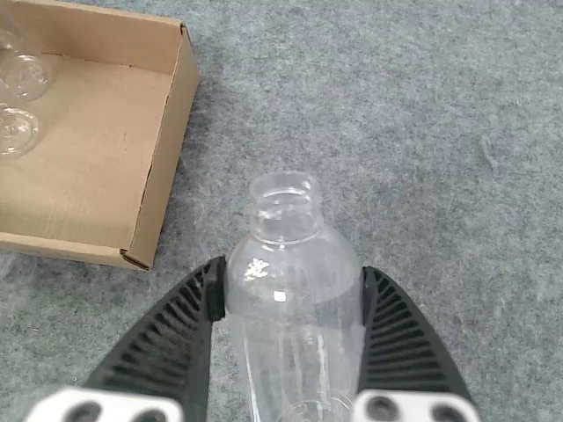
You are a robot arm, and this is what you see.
- what depth is the spot at (15, 189) at
(A) 50.7 centimeters
(B) 14.8 centimeters
(C) 93.7 centimeters
(D) 27.4 centimeters
- (D)
- what is distance of the spot at (129, 273) to the camera
(A) 53.2 centimeters
(B) 75.9 centimeters
(C) 37.3 centimeters
(D) 26.1 centimeters
- (D)
- i need the depth for the spot at (180, 352)
(A) 3.0 centimeters
(B) 5.3 centimeters
(C) 9.4 centimeters
(D) 16.8 centimeters
- (C)
- How far from the spot at (171, 243) is the spot at (457, 50)?
(A) 28.0 centimeters
(B) 130.3 centimeters
(C) 13.0 centimeters
(D) 60.4 centimeters
- (A)
- Estimate how far from the lens the spot at (106, 338) is.
(A) 24.8 centimeters
(B) 15.7 centimeters
(C) 39.1 centimeters
- (A)
- Where along the depth axis is the spot at (457, 50), counting from the camera?
(A) 148.6 centimeters
(B) 33.5 centimeters
(C) 15.9 centimeters
(D) 70.6 centimeters
- (B)
